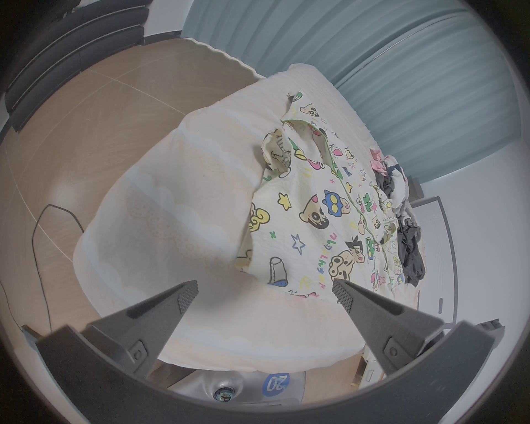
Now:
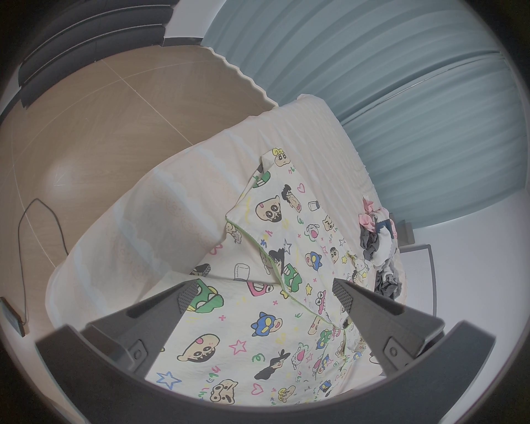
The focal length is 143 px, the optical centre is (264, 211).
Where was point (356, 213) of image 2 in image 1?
[368, 159]
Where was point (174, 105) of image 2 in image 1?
[172, 92]
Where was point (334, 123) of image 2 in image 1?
[330, 86]
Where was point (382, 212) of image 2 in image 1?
[390, 159]
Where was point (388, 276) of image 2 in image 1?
[407, 220]
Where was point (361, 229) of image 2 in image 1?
[375, 173]
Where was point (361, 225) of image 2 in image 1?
[374, 170]
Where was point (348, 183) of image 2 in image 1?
[355, 133]
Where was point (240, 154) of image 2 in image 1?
[270, 99]
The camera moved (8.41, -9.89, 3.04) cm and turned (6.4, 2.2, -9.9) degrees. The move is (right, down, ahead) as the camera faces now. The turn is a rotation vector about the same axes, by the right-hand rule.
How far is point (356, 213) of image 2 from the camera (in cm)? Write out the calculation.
Same point in image 1: (368, 159)
Lens distortion: too large to triangulate
Depth by eye ≈ 54.5 cm
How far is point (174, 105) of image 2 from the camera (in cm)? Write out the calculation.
Same point in image 1: (172, 92)
Lens distortion: too large to triangulate
Depth by eye ≈ 61.0 cm
